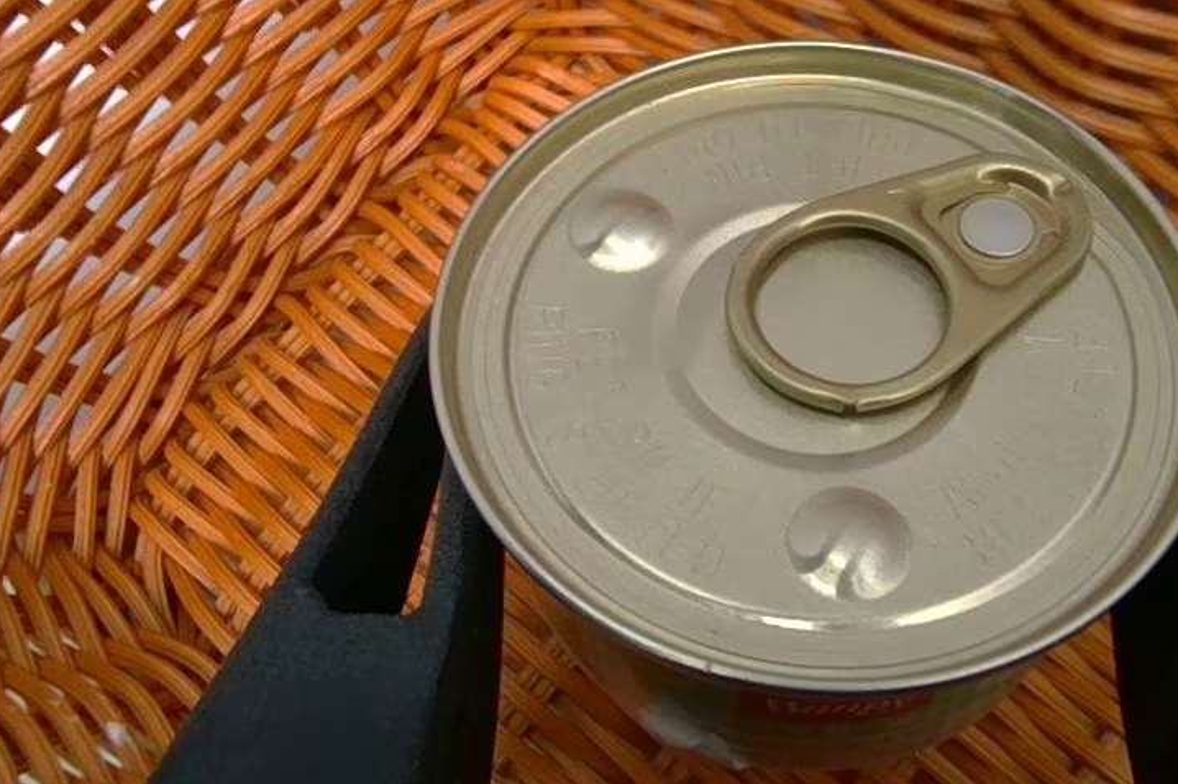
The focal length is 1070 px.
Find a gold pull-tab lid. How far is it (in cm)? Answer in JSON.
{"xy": [983, 214], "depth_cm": 9.5}
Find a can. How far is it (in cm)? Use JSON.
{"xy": [829, 332], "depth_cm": 9.2}
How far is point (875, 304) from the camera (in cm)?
9.3
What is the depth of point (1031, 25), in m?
0.143
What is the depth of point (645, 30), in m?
0.188
